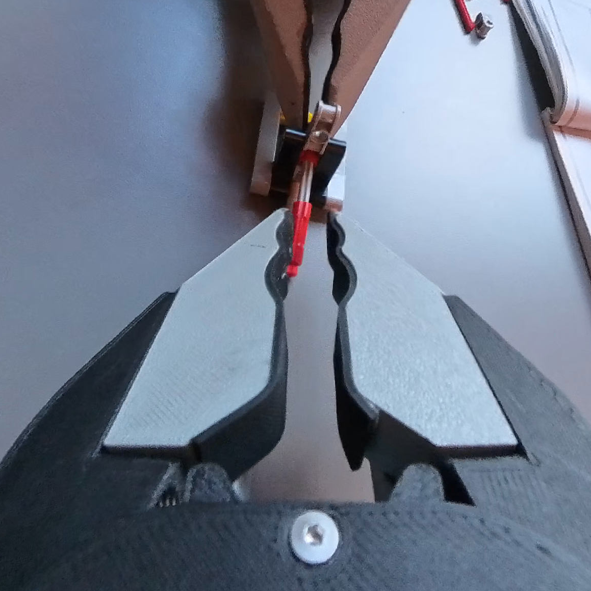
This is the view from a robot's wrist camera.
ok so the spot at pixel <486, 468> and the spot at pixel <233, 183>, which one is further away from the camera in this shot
the spot at pixel <233, 183>
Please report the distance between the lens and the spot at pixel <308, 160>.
roughly 152 mm
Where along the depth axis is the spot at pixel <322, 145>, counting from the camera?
roughly 146 mm
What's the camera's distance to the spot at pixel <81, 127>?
roughly 163 mm
